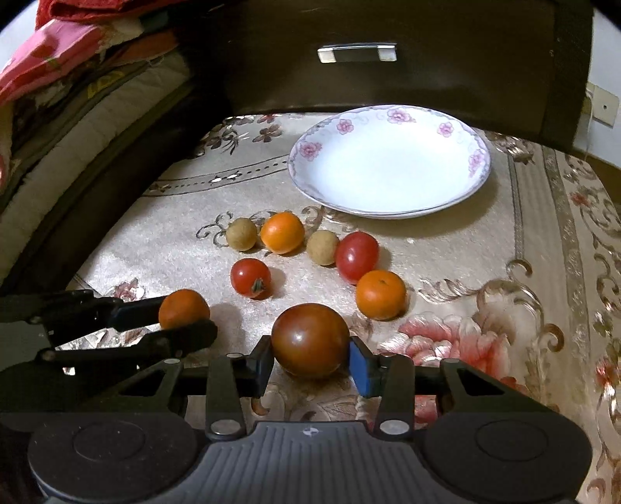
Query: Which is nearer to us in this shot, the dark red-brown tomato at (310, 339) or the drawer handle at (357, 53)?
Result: dark red-brown tomato
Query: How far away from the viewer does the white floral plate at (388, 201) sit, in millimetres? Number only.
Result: 228
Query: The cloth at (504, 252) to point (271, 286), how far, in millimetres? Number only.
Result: 180
